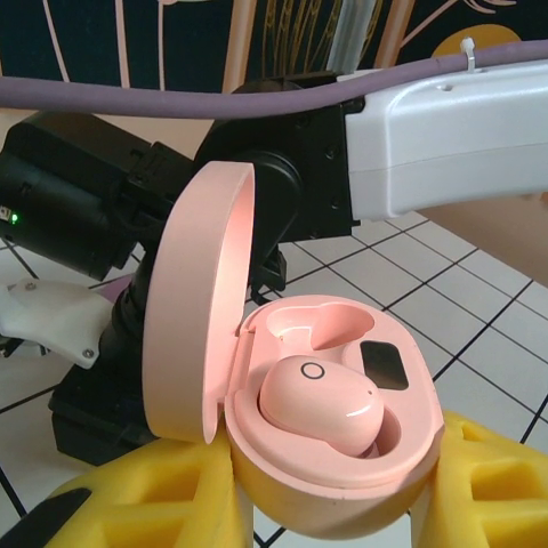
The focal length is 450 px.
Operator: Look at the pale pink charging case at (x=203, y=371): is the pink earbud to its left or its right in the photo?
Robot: right
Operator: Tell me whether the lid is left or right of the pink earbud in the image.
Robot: left
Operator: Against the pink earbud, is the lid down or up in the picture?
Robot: up
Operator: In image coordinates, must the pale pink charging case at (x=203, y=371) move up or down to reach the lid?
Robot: up
